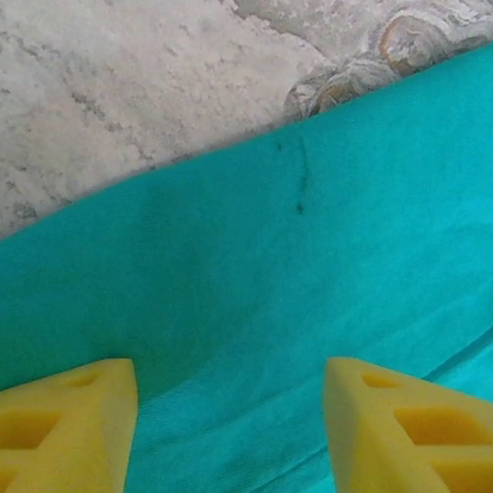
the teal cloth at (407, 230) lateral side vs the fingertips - right
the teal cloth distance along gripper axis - 3.0 centimetres
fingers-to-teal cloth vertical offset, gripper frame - up by 1.9 centimetres
